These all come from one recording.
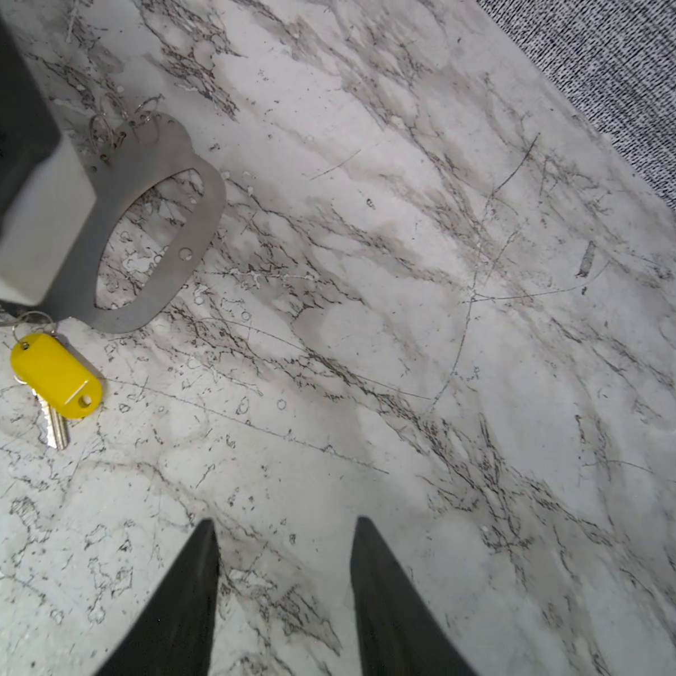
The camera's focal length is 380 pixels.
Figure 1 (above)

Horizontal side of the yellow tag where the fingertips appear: right
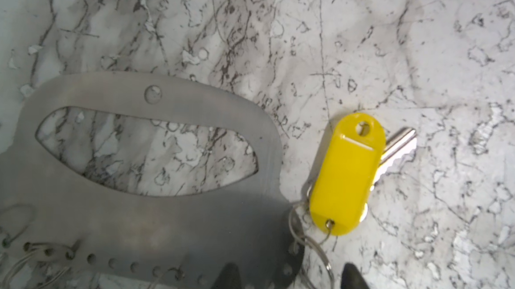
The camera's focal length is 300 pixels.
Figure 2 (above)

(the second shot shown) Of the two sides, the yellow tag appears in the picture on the right.
